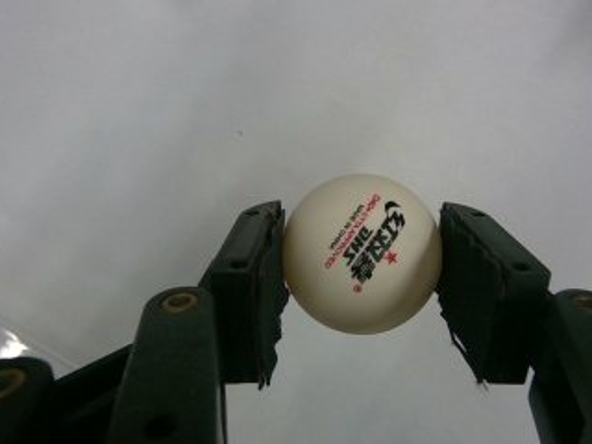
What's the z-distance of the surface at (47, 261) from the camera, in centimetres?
20.3cm.

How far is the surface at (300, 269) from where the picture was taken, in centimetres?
8.1cm.

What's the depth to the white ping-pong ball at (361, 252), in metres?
0.076m.

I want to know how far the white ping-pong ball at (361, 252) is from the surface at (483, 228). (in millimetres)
25mm.

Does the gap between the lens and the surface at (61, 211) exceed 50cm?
Nope.

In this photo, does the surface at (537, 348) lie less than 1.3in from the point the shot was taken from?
Nope.

